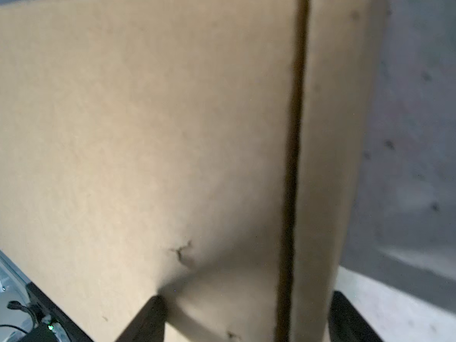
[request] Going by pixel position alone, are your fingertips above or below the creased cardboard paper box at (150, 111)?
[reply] below
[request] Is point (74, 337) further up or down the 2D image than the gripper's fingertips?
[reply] down
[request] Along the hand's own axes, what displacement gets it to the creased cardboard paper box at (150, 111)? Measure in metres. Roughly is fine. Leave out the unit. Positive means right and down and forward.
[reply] (-0.02, -0.07, 0.01)
